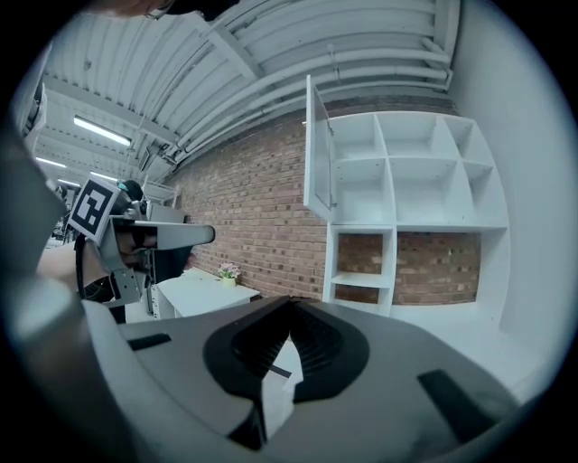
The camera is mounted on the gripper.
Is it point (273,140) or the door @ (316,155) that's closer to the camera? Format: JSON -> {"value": "door @ (316,155)"}
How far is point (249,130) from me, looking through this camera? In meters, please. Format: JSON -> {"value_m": 1.460}
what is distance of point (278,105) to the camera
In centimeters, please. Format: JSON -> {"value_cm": 110.0}
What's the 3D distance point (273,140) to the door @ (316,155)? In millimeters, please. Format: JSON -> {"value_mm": 1104}
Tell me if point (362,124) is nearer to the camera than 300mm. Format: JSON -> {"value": false}
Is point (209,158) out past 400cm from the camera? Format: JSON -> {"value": false}
